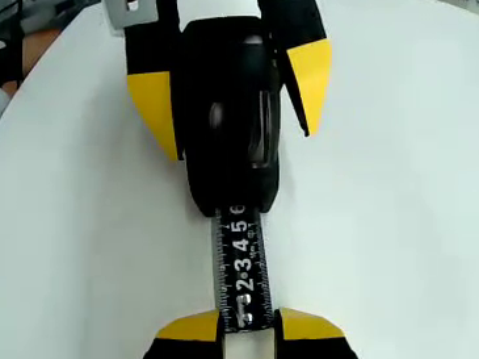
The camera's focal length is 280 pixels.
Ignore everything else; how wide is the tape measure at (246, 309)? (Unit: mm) About 23 mm
